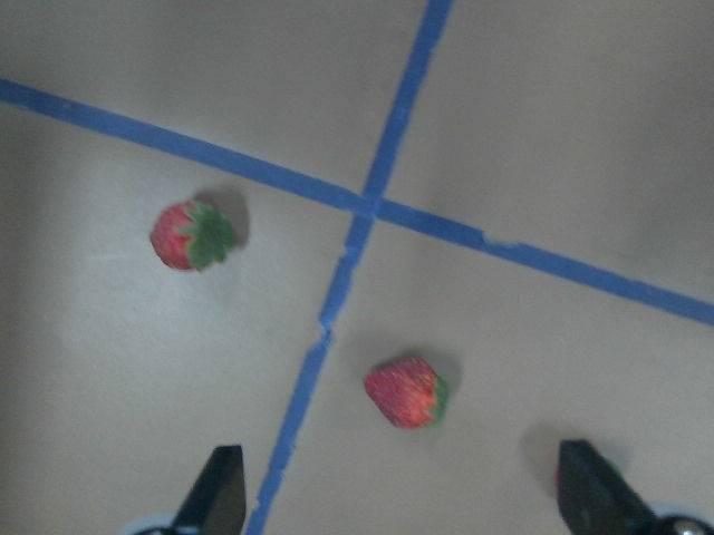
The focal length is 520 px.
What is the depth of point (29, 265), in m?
0.244
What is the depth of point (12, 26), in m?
0.216
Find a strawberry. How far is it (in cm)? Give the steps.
Pixel: (192, 234)
Edges: (156, 253), (226, 218)
Apparent size = sqrt((226 - 156)^2 + (253 - 218)^2) = 78 px
Real size ≈ 3.2 cm
Distance from the camera = focal length * real size / apparent size = 520 * 3.2 / 78 = 21.3 cm
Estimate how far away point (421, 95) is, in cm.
22.0
